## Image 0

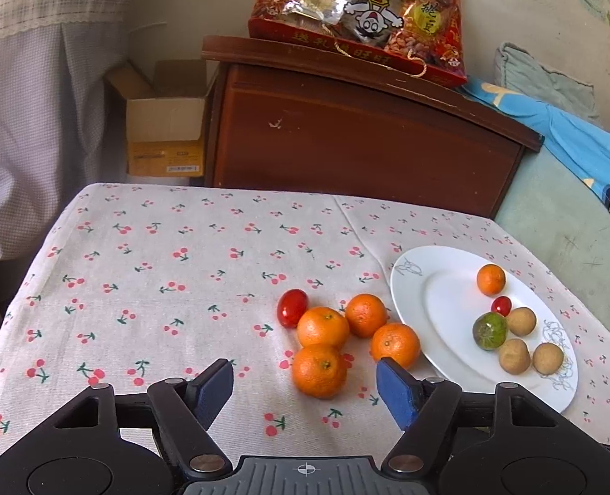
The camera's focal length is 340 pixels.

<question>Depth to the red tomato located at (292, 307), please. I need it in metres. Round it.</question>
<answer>0.22</answer>
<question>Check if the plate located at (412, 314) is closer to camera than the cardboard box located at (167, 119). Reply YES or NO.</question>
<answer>YES.</answer>
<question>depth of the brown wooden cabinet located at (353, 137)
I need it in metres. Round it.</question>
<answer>0.39</answer>
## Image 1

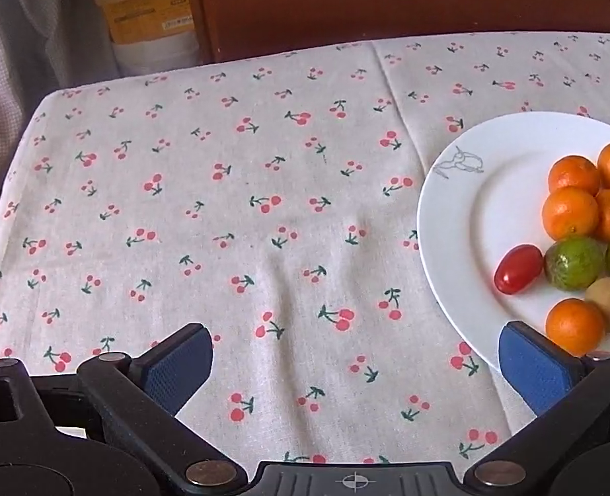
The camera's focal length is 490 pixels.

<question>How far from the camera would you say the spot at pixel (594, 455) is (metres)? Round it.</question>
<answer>0.06</answer>
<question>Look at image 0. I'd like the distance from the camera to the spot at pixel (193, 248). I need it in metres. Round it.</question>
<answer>0.27</answer>
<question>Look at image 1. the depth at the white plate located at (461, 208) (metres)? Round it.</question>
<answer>0.26</answer>
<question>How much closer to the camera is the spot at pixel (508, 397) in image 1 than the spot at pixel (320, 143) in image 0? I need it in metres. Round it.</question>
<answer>0.18</answer>
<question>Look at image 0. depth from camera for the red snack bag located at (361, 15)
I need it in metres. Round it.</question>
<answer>0.46</answer>
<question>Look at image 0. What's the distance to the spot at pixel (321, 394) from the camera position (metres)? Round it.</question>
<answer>0.17</answer>
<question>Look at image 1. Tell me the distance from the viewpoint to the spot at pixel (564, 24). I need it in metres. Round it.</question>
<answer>0.38</answer>
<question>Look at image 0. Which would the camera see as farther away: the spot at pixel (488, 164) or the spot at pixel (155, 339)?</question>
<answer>spot at pixel (488, 164)</answer>
